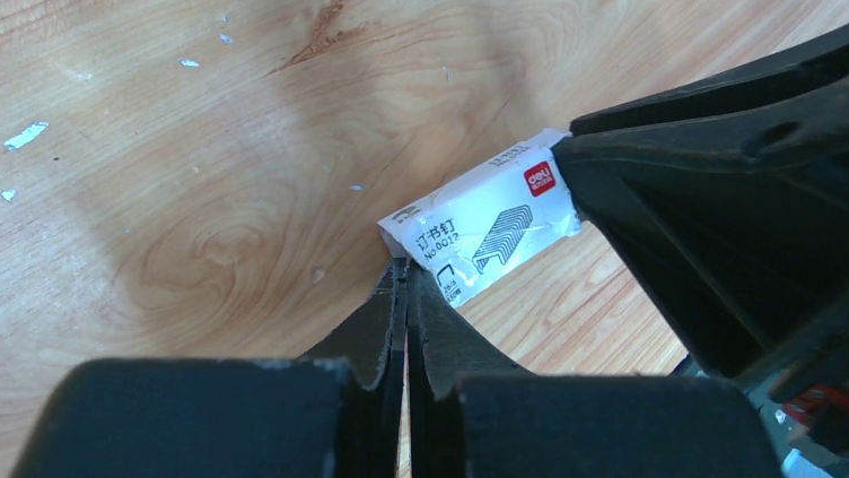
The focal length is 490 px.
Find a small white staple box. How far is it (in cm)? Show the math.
Location: (484, 228)
Edges: (469, 171), (521, 264)
Size in the image = sqrt((521 - 469)^2 + (264 - 171)^2) = 107 px
Physical size: about 3.2 cm
Depth = focal length * physical size / size in the image = 490 * 3.2 / 107 = 14.7 cm
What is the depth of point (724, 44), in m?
0.22
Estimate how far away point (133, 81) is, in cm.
11.4
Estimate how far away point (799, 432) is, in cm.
10.0
